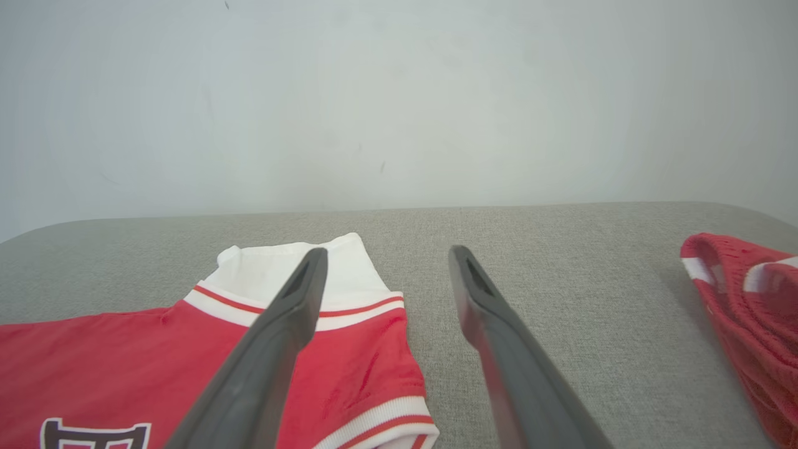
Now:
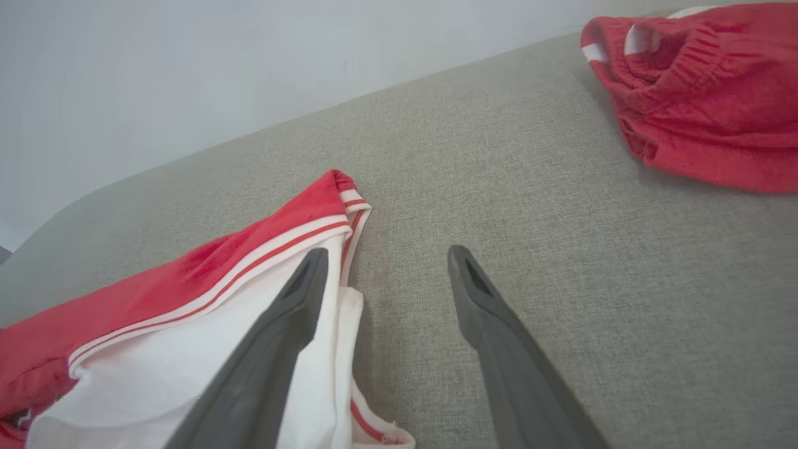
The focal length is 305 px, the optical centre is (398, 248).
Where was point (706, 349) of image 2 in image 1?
out of view
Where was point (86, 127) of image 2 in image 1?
[97, 154]
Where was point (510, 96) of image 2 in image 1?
[588, 283]
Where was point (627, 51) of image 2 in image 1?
[747, 287]
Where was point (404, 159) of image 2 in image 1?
[463, 338]
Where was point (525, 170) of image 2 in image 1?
[633, 418]
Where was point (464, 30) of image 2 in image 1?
[510, 169]
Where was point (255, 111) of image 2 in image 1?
[279, 187]
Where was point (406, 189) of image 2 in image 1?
[468, 395]
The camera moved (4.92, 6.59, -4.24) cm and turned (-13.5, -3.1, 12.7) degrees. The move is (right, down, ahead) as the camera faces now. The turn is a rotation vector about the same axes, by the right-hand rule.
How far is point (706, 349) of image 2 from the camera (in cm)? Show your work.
In image 1: out of view, so can't triangulate
Depth by eye ≈ 10.5 cm
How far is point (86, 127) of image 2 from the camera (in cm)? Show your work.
In image 1: (97, 154)
Lens distortion: too large to triangulate
Depth by eye ≈ 57.5 cm
